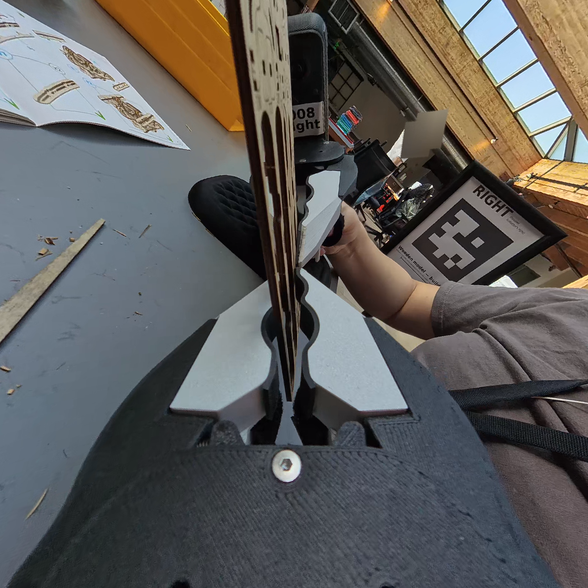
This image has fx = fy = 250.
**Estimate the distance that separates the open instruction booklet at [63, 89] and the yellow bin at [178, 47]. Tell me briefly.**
Close to 28.2cm.

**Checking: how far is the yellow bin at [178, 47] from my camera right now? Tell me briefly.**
I'd say 37.5cm.

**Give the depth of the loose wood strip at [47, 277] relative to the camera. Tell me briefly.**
Roughly 11.9cm.

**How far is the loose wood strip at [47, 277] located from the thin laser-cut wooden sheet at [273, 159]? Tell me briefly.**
That's roughly 12.7cm.

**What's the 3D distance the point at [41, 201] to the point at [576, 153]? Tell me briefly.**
778.0cm

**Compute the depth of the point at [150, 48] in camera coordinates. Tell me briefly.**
The depth is 38.4cm.

